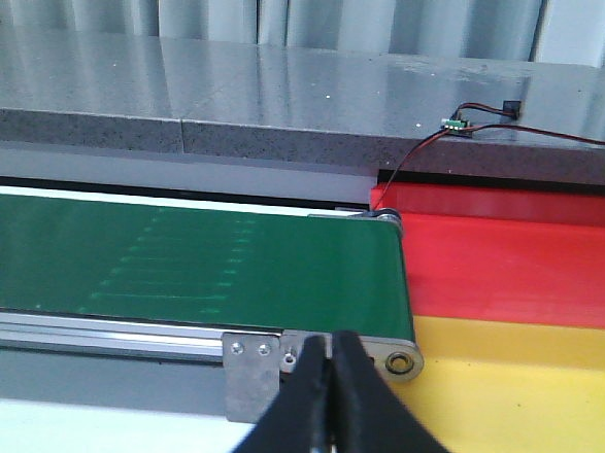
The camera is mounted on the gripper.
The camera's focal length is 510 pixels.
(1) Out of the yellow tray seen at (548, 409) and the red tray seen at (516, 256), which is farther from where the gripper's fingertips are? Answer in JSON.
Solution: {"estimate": "red tray"}
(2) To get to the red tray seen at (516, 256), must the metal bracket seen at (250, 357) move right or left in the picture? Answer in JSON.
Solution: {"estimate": "right"}
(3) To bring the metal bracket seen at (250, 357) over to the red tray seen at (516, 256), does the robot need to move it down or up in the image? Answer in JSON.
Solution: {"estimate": "up"}
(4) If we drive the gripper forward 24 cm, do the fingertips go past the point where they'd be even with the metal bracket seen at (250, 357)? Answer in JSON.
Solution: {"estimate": true}
